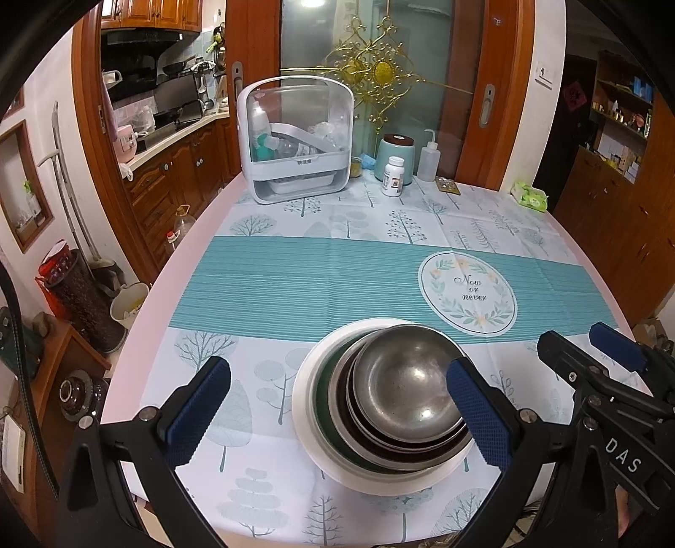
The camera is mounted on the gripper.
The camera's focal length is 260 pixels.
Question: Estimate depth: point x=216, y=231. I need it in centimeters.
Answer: 50.5 cm

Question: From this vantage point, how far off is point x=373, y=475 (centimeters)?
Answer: 21.0 cm

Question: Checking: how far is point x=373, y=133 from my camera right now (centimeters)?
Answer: 70.9 cm

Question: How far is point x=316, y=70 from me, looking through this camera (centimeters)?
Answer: 56.3 cm

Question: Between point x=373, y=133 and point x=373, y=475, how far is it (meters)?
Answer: 0.840 m

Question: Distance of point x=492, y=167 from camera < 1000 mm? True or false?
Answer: True

